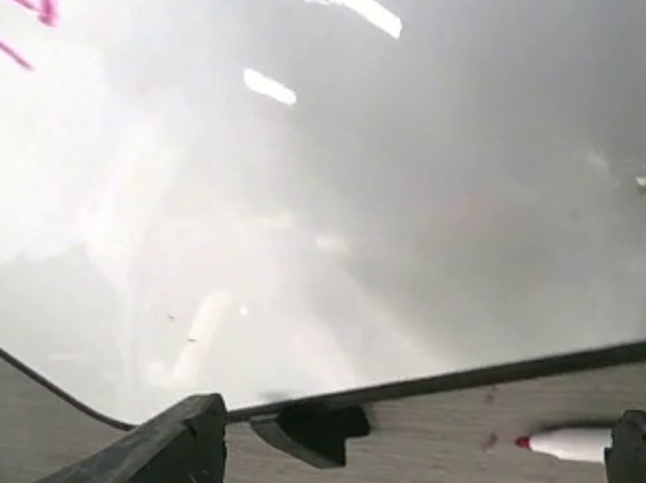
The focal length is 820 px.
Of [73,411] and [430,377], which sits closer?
[430,377]

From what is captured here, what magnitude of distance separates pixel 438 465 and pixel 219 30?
15.5cm

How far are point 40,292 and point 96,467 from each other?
0.514 feet

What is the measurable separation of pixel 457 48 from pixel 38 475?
0.427 meters

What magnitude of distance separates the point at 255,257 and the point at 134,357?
95 mm

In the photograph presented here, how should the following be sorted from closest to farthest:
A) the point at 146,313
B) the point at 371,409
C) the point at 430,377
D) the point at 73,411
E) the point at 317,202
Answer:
the point at 317,202 → the point at 430,377 → the point at 146,313 → the point at 371,409 → the point at 73,411

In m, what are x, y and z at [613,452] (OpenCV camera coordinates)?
(0.053, 0.038, 0.140)

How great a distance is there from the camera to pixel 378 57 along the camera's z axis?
0.130 m

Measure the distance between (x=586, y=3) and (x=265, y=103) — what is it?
6.2 cm

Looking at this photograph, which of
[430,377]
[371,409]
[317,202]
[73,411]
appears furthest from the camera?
[73,411]

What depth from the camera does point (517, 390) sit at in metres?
0.216

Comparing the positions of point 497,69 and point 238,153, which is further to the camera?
point 238,153

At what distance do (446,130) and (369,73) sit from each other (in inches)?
0.60

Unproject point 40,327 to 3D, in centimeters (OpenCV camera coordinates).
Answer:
(-9.2, 2.9, 27.9)

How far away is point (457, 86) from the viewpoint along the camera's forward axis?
12.7 centimetres

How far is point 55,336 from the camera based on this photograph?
28.1cm

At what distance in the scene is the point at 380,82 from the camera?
0.134 meters

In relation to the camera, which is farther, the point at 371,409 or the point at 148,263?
the point at 371,409

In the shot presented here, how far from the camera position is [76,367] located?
297mm

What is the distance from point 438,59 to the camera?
125mm

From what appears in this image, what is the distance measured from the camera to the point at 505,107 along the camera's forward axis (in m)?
0.126

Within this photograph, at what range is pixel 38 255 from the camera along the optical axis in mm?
236

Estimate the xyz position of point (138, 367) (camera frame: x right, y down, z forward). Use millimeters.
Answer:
(-59, 42, 273)
